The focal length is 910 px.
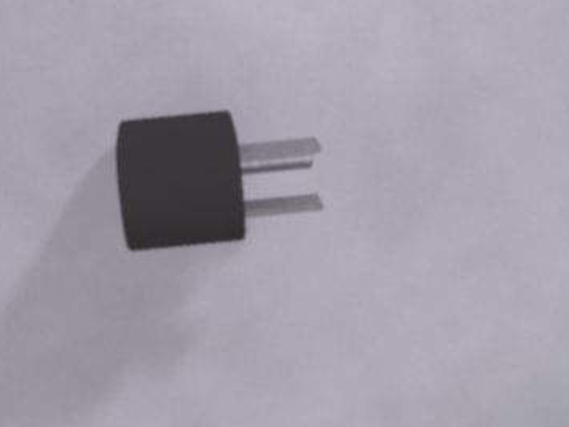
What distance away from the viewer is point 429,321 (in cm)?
23.6

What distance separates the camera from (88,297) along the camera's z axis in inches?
8.72

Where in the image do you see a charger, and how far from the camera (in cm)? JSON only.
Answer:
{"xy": [198, 179], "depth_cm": 17.8}

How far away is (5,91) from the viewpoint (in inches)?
7.89

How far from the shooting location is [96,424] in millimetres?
235

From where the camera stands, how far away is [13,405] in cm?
23.0

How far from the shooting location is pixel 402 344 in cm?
23.8
